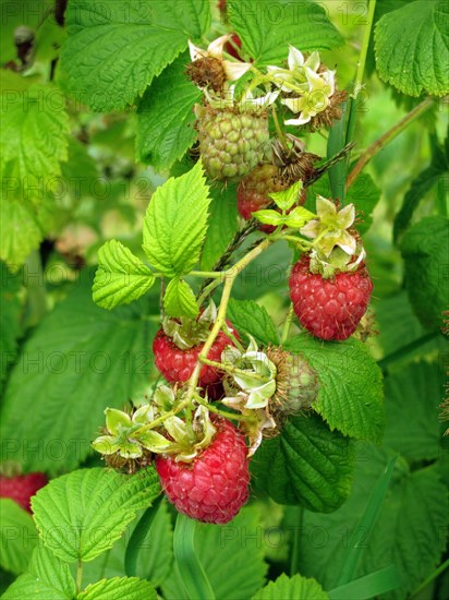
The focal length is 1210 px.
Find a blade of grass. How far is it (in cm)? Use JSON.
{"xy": [365, 525], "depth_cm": 31.2}
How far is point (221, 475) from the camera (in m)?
0.27
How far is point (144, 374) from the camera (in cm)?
39.1
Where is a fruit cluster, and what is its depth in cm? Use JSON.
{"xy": [214, 340], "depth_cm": 27.8}
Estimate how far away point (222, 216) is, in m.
0.34
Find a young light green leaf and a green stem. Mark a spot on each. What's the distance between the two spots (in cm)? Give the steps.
Young light green leaf: at (90, 510), depth ≈ 30.3 cm
Green stem: at (223, 310), depth ≈ 27.3 cm
Difference across the image ≈ 6.0 cm
Depth difference = 30.3 - 27.3 = 3.0 cm
Total distance = √(difference across the image² + depth difference²) = √(6.0² + 3.0²) = 6.7 cm
